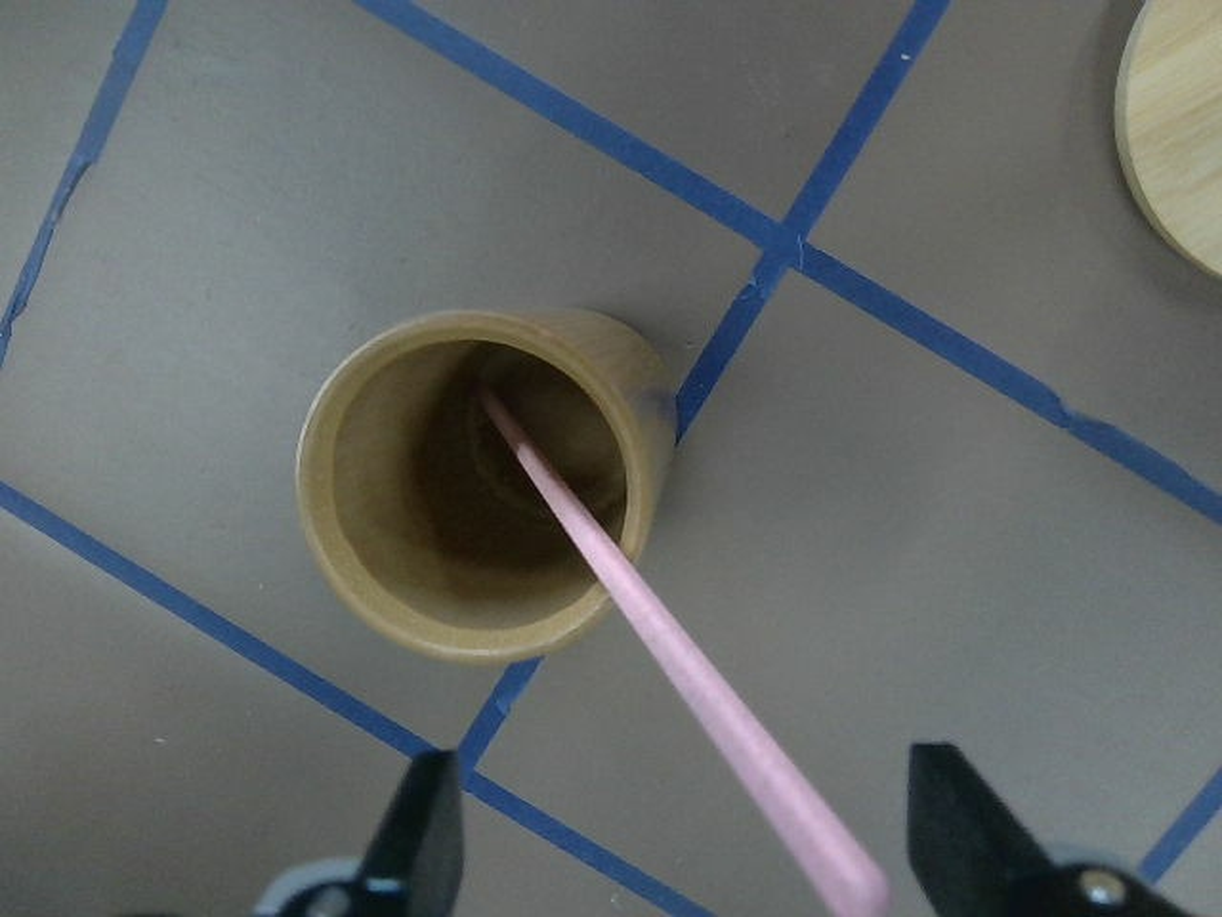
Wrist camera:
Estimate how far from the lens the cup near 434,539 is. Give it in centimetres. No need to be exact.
26 cm

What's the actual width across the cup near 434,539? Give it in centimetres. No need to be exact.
9 cm

